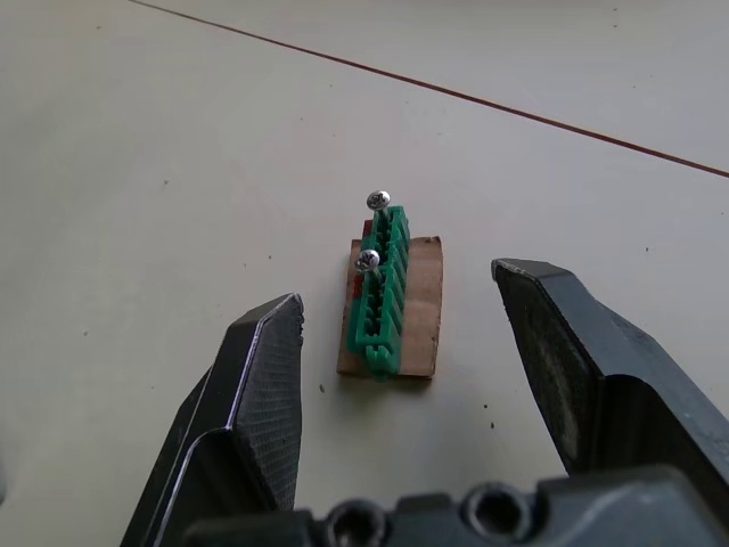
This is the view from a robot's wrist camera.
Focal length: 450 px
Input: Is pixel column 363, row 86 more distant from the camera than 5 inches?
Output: yep
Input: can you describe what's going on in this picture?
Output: a green plastic strip with two metal screws standing in it sits on a small brown block. it's on a pale surface with a few dark specks and a thin reddish-brown line running across it. two dark gripper jaws are open on either side in the foreground.
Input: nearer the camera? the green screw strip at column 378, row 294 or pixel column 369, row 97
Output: the green screw strip at column 378, row 294
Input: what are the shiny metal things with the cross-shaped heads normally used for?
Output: they're screws, normally used to fasten things together.
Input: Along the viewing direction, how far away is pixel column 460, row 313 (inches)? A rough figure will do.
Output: 4 inches
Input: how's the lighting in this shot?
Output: it's soft and fairly even, with only faint shadows on the pale surface.
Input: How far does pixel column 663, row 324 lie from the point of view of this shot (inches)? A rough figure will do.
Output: 4 inches
